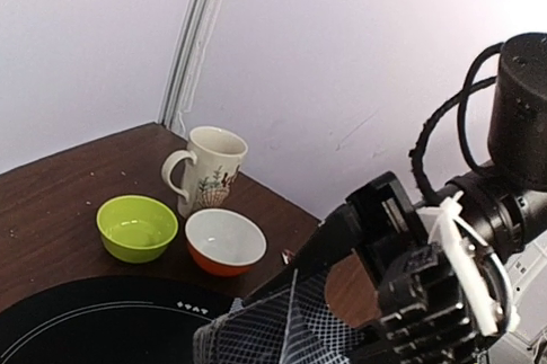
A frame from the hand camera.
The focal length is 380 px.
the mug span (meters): 0.139
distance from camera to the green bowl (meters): 0.536
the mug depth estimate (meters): 0.571
